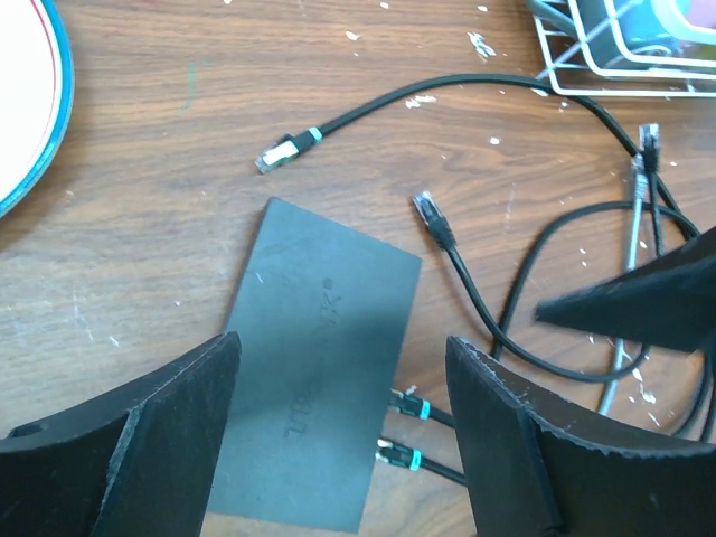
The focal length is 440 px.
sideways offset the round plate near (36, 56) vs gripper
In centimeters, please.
Should be 15.1 cm left.
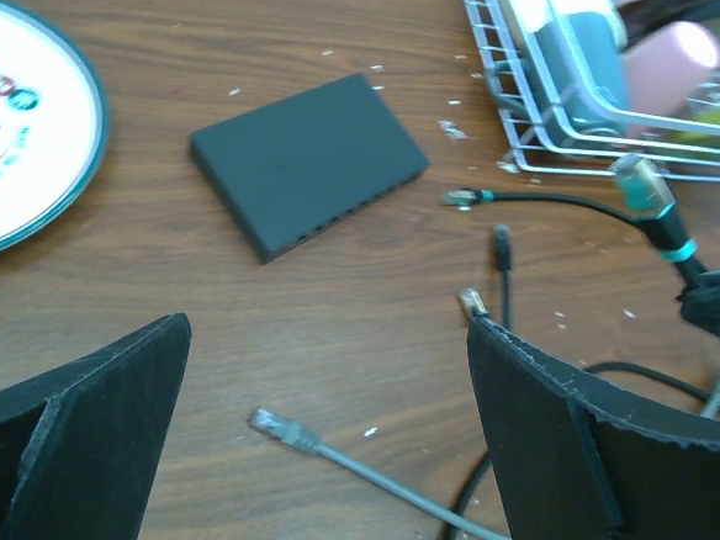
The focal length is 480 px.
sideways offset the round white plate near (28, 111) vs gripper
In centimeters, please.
Should be 20.0 cm left.
